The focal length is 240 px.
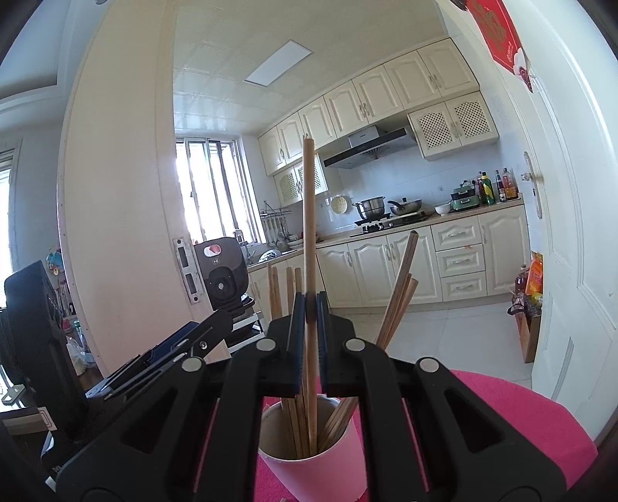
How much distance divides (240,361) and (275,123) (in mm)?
3112

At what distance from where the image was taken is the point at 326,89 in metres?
2.213

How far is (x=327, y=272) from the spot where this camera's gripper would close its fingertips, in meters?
2.408

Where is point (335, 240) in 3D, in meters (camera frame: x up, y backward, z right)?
(-0.012, -2.388, 0.250)

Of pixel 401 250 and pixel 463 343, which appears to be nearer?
pixel 463 343

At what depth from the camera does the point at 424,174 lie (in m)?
2.157

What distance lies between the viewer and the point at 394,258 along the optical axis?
6.654 feet

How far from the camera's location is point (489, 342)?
1.094 metres

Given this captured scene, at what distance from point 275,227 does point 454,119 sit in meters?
2.355

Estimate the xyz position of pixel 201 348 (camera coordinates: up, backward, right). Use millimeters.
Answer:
(-68, -128, -69)

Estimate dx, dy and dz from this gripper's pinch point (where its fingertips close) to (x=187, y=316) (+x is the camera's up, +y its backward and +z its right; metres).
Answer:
(-0.125, -0.305, -0.259)

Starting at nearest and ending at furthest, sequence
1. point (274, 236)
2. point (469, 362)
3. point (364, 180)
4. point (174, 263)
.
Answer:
1. point (174, 263)
2. point (469, 362)
3. point (364, 180)
4. point (274, 236)

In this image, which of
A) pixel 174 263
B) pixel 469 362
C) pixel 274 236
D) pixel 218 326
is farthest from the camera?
pixel 274 236

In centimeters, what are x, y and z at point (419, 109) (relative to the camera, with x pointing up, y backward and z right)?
(118.9, -179.1, 100.0)

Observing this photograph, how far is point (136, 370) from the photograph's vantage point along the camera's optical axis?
119 millimetres

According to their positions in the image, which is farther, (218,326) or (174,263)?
(174,263)

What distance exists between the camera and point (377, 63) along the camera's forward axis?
1.795m

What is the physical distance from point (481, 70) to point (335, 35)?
1.144m

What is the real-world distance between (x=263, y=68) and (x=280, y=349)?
2.181 meters

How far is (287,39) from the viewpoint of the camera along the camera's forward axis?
131.7 cm

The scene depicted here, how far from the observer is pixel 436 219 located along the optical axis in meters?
1.721

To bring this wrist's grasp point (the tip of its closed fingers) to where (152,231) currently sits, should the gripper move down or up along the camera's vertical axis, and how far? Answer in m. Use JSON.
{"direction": "up", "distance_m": 0.053}

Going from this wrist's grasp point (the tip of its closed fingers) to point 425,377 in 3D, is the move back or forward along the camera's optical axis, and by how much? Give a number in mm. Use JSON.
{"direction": "back", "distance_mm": 68}

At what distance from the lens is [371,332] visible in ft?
6.111

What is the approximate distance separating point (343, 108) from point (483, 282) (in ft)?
6.865

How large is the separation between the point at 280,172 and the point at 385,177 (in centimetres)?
133.6

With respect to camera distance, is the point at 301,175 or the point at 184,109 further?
the point at 301,175
